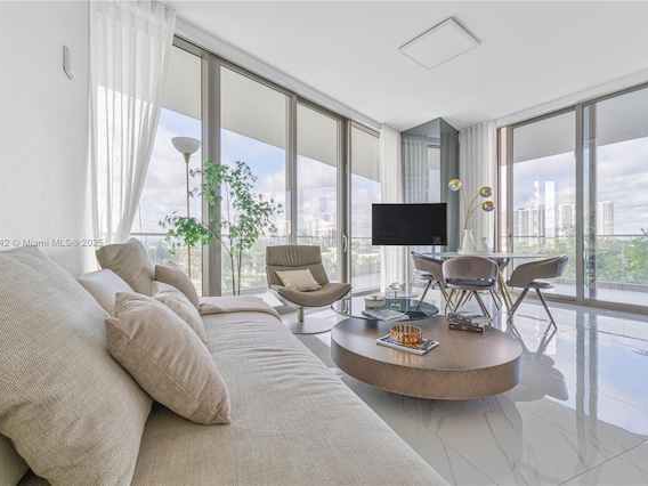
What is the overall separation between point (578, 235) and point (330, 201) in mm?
3474

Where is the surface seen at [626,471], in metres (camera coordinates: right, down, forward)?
(1.20, 0.91, 1.28)

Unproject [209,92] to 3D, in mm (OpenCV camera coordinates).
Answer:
(-1163, -1521, 3249)

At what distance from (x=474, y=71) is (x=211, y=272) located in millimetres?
3672

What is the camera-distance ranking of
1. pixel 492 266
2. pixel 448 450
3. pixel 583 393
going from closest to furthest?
pixel 448 450, pixel 583 393, pixel 492 266

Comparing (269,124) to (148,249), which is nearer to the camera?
(148,249)

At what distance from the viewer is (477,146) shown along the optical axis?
5.49 m

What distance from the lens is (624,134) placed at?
4126mm

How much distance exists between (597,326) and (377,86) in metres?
3.62

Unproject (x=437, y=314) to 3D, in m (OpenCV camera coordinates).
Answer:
(0.86, 0.54, 2.43)

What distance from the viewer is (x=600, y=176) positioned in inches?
169

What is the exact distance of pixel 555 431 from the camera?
155 centimetres

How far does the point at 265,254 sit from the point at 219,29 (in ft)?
7.41

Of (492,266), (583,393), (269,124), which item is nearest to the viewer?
(583,393)

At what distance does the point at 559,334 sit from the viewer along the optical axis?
3075 millimetres

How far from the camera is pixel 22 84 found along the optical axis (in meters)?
1.28

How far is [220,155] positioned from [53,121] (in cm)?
178

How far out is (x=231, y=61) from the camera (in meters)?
3.37

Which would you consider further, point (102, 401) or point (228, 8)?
point (228, 8)

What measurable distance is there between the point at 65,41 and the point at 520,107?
5.33 meters

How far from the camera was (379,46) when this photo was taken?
3205 millimetres

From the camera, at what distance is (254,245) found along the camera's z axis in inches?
146

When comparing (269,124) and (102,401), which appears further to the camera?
(269,124)
